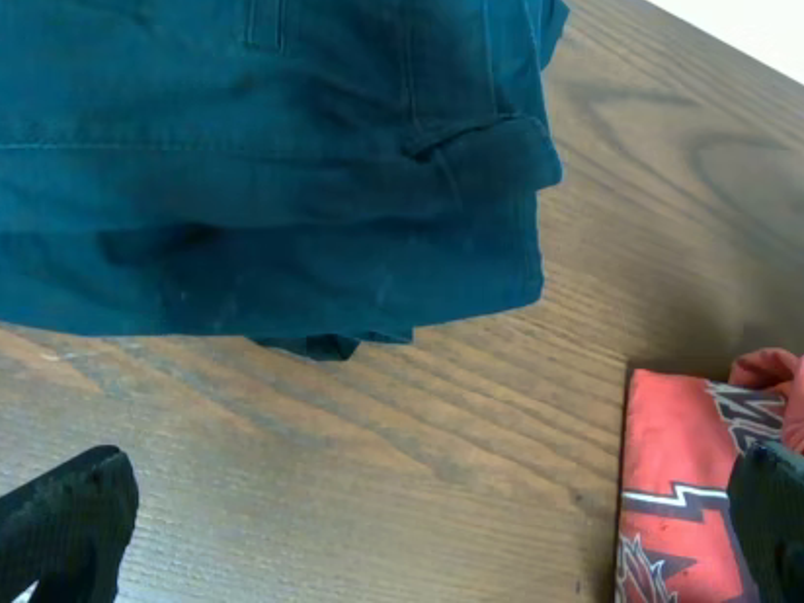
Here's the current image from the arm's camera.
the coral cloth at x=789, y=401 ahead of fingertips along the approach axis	19.7 cm
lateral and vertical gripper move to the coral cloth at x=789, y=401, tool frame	Right 18.9 cm / down 14.7 cm
